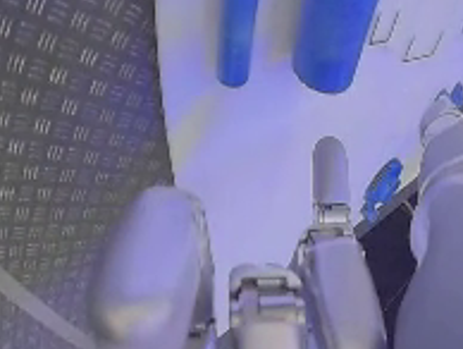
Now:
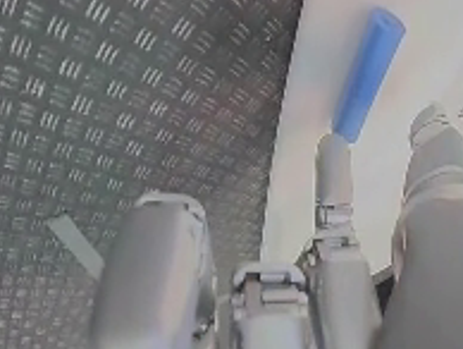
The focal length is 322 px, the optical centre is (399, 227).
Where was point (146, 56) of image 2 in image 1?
[6, 43]
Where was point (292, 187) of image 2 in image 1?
[195, 156]
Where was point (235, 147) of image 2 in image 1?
[119, 122]
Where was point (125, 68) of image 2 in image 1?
out of view
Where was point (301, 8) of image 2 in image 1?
out of view
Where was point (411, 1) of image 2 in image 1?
out of view
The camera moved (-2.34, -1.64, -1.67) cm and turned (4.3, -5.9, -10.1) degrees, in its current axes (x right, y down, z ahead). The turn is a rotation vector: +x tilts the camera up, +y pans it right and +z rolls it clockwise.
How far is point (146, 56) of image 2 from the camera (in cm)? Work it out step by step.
Match in image 1: (6, 43)
Lens distortion: too large to triangulate
Estimated depth ~ 7.6 cm
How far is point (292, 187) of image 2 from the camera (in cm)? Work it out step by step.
Match in image 1: (195, 156)
Lens distortion: too large to triangulate
Estimated depth ~ 17.0 cm
